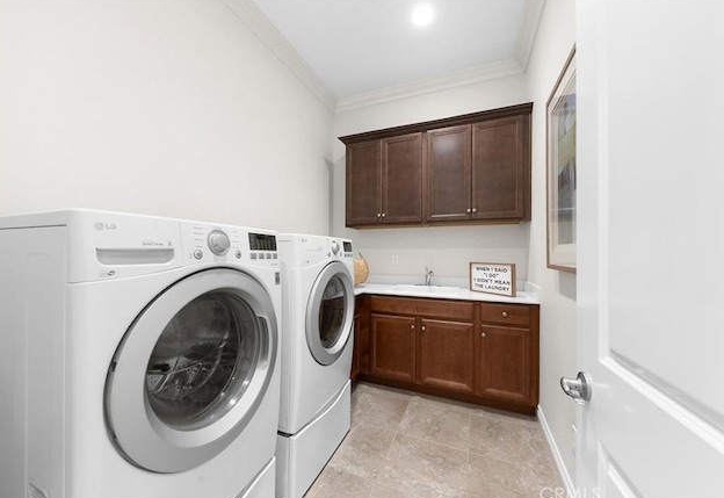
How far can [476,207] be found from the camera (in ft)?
7.12

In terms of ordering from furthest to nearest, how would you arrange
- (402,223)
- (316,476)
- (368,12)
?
(402,223), (368,12), (316,476)

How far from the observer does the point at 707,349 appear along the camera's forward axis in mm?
317

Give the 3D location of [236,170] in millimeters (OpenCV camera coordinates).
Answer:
(-801, -503, 1780)

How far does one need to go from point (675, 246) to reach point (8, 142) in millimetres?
1710

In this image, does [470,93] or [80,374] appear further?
[470,93]

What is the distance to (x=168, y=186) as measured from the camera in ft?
4.63

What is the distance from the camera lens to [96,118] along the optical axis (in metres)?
1.15

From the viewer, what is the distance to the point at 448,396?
2080mm

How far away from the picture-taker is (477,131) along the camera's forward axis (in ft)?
7.12

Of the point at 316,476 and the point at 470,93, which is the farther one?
the point at 470,93

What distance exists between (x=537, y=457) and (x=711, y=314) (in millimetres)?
1704

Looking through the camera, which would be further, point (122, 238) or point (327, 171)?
point (327, 171)

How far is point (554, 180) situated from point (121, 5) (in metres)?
2.15

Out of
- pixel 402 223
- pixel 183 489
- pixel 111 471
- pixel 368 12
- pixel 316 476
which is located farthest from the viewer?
pixel 402 223

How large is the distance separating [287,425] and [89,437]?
0.77 metres

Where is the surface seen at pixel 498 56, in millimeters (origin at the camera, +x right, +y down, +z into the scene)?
(1091, -1537, 2227)

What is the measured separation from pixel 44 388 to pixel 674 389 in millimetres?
1113

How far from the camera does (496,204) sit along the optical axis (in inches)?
83.4

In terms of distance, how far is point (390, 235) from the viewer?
9.10 feet

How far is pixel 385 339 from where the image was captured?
86.5 inches

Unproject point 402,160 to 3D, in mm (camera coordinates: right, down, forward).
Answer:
(348, -759, 2402)

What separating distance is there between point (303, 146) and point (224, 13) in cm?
98
